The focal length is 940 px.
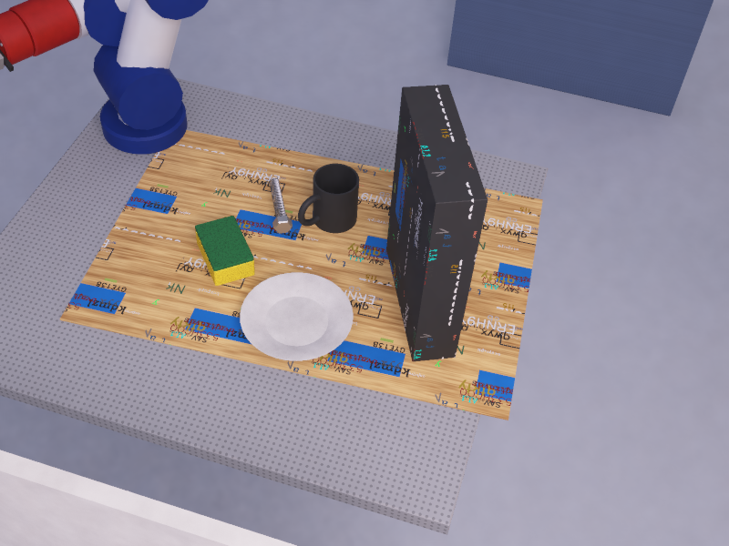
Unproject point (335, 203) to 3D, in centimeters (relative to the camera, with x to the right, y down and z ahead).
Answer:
(-4.2, -10.1, 136.2)

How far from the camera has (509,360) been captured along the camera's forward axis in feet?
4.168

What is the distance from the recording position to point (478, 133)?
294.5cm

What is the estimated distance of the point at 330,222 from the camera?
4.572 feet

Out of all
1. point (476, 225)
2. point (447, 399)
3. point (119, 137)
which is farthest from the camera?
point (119, 137)

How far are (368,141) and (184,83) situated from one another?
1.138 ft

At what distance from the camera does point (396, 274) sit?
1.322m

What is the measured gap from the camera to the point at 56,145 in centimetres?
281.6

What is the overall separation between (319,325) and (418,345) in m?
0.146

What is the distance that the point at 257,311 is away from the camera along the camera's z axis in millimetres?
1292

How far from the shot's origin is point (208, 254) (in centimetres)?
131.9

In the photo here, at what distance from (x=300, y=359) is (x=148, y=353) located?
205 mm

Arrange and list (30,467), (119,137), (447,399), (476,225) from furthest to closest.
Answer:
(119,137) → (447,399) → (476,225) → (30,467)

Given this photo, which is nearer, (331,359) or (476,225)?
(476,225)

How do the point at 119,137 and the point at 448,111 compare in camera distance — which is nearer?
the point at 448,111

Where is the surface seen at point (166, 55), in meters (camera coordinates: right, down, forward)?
(-0.300, -0.329, 1.424)

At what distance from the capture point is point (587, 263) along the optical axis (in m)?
2.604

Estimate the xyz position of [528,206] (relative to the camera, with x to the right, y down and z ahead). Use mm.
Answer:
(257, -105, 1469)

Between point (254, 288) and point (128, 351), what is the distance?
0.191 m

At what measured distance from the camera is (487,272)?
54.07 inches

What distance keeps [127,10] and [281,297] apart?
0.493m

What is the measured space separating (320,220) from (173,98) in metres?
0.307
